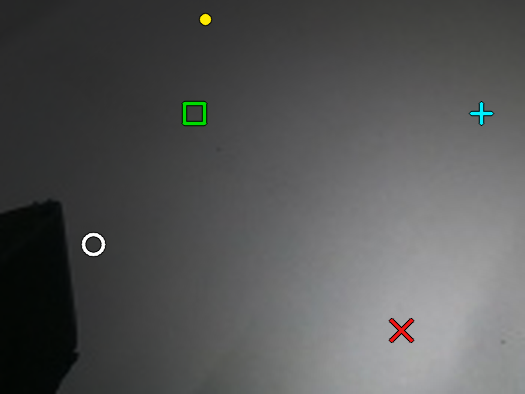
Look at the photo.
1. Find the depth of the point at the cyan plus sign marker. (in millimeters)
177 millimeters
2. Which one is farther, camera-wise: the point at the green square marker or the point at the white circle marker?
The point at the green square marker
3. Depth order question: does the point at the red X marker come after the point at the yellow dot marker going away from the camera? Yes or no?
No
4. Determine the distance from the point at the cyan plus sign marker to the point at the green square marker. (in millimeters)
80 millimeters
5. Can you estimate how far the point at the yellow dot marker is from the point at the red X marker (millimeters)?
110 millimeters
